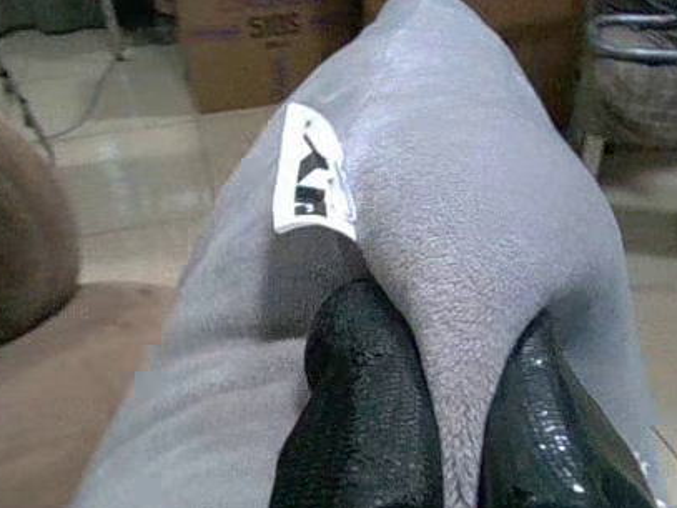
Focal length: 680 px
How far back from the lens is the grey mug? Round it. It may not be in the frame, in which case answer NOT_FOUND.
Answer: NOT_FOUND
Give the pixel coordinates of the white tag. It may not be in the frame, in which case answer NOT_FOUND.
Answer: (313, 172)
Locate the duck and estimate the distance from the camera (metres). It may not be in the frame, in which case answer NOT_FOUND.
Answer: NOT_FOUND
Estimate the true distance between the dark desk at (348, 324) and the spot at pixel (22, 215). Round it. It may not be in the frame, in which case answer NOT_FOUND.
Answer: NOT_FOUND
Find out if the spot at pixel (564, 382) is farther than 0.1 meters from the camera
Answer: no
